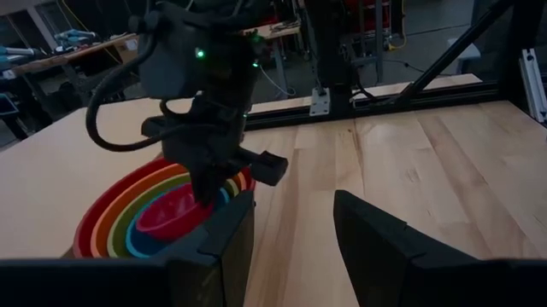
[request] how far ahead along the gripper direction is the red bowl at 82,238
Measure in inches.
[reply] 8.5
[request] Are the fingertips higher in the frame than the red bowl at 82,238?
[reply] Yep.
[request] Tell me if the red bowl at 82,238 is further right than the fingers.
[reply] Nope.
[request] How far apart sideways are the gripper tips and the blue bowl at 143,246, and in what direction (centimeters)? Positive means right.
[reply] -19.5
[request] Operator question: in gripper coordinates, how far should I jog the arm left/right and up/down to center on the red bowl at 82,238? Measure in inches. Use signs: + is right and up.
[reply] -10.8, -7.0
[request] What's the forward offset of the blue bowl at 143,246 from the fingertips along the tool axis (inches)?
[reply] 8.6
